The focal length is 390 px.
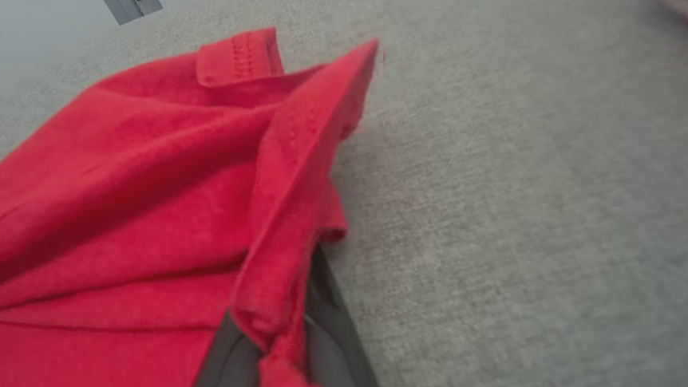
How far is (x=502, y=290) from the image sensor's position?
0.09 meters

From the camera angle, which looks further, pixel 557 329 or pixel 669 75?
pixel 669 75

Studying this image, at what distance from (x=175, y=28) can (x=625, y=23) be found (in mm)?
225

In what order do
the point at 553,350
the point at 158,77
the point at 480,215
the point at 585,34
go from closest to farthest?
the point at 553,350
the point at 480,215
the point at 158,77
the point at 585,34

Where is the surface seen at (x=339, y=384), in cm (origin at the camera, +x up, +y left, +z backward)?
(-3.0, 0.1, -6.0)

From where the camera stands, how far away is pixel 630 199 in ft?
0.32

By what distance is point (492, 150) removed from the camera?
0.11 meters

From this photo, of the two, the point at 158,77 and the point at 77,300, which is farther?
the point at 158,77

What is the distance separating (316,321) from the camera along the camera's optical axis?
7.1cm

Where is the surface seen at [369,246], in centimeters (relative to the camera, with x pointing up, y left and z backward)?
(-1.3, -0.6, -9.7)

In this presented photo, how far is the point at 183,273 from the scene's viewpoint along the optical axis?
0.302 ft

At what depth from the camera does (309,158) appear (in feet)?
0.27

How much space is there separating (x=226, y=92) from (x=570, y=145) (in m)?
0.09

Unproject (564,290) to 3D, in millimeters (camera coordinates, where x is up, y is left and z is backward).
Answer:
(-20, -44, -85)

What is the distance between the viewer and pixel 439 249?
94 mm

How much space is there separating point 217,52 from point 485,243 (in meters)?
0.10

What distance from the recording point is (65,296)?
0.09 metres

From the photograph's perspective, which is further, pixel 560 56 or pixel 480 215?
pixel 560 56

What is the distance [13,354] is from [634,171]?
0.16 metres

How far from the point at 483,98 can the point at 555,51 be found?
0.03 meters

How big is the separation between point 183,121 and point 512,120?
0.295ft

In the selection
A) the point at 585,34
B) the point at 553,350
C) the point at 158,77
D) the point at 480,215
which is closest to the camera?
the point at 553,350

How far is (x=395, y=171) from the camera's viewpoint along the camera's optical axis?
112mm
